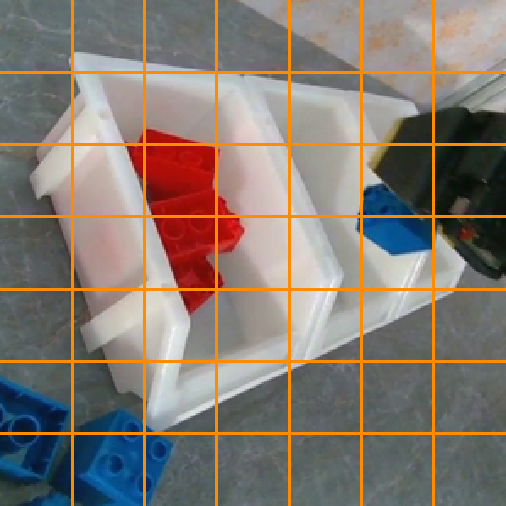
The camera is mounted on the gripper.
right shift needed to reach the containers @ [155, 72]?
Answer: nope
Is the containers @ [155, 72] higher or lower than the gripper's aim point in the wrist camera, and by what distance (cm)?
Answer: up: 2.3 cm
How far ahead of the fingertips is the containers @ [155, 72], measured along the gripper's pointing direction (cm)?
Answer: 23.5 cm
